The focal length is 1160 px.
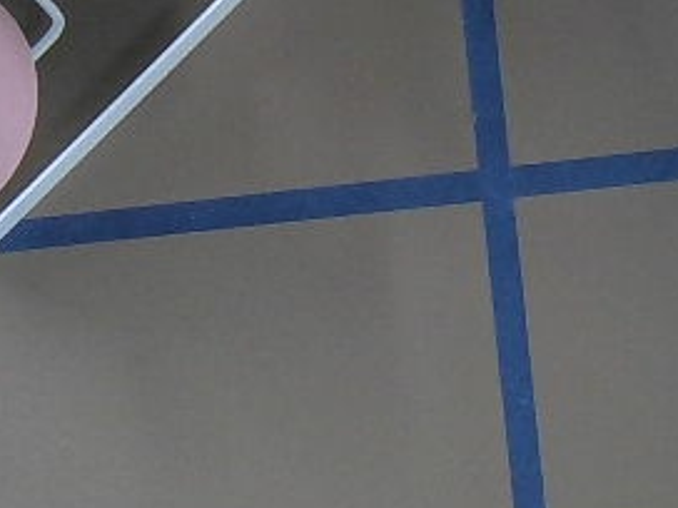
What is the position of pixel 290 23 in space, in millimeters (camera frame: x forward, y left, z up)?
(365, 15, 71)

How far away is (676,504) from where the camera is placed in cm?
35.0

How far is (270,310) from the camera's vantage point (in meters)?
0.36

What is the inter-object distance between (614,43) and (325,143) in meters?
0.09

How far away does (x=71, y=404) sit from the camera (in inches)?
14.42

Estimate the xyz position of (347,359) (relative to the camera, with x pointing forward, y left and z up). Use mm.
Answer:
(360, -3, -33)

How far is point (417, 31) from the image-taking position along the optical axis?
362 millimetres

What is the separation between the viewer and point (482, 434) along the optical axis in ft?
1.17

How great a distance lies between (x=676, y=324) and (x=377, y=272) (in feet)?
0.31

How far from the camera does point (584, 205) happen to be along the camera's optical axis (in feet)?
1.17

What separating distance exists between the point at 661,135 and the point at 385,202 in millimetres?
87

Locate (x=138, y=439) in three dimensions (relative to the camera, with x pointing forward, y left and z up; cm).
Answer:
(36.4, 6.3, -5.9)

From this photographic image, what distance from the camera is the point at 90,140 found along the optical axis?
363 mm

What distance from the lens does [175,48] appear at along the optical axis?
1.171 feet

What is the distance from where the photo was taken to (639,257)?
353mm

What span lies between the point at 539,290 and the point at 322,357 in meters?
0.07

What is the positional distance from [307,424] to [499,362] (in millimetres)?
63

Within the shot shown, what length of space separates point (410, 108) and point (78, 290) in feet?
0.39
